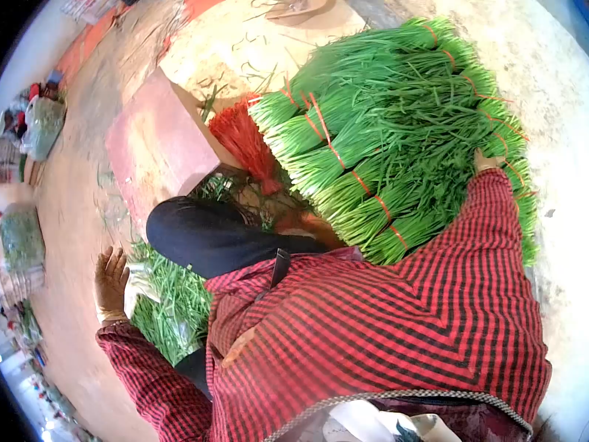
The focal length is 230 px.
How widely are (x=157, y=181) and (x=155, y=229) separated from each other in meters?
0.227

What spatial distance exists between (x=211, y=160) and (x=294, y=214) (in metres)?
0.384

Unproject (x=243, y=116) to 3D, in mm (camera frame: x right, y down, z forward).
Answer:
(-183, -357, 709)

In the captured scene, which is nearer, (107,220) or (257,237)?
(257,237)

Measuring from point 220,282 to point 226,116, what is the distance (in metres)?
0.578

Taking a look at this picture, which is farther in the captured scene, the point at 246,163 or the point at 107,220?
the point at 107,220

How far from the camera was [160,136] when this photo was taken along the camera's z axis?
0.508 meters

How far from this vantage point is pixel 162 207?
391 mm

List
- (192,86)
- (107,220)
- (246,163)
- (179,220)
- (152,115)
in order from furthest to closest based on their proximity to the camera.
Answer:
(107,220) → (192,86) → (246,163) → (152,115) → (179,220)

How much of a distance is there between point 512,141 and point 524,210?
0.823 feet

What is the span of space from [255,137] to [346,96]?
35.2cm

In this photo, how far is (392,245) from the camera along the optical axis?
1.660 ft

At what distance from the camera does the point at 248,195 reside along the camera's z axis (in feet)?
2.644

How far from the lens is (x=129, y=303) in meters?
0.779

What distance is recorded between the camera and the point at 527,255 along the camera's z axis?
1.496ft

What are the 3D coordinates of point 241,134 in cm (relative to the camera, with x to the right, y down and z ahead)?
(-18.6, -29.3, 72.1)

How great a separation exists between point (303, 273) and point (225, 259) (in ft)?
0.525

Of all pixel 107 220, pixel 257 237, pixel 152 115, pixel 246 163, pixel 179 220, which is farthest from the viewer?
pixel 107 220

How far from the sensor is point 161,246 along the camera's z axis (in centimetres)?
37.3

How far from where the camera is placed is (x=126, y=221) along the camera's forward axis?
90.4cm

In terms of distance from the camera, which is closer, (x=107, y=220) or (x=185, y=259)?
(x=185, y=259)

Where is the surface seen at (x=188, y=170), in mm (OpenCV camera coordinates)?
(-263, -122, 504)

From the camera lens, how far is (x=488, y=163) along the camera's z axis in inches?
15.67
